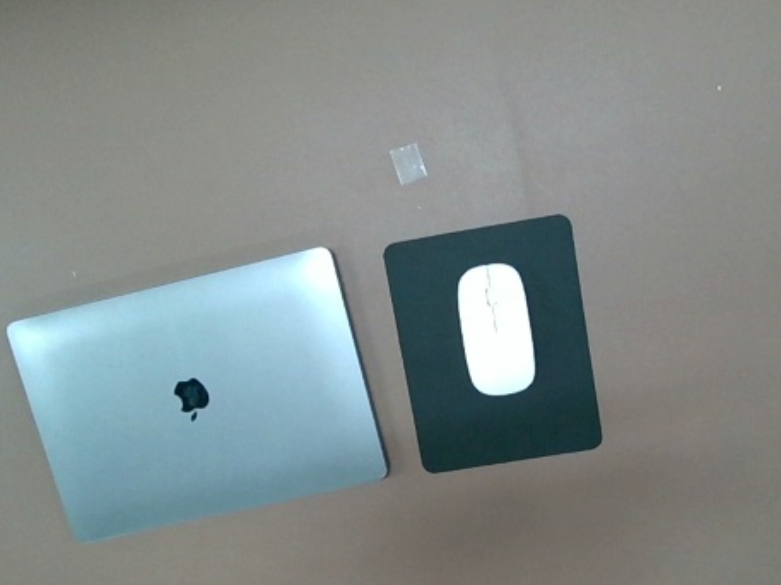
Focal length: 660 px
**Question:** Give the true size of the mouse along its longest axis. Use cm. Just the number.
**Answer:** 11.5

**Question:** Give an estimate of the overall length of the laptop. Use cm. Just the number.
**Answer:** 30.3

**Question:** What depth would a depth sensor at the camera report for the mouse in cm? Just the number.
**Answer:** 57.7

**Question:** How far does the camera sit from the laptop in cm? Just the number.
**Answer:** 58.6

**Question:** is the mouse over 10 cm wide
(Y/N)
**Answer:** N.

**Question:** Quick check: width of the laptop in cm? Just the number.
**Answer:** 21.0

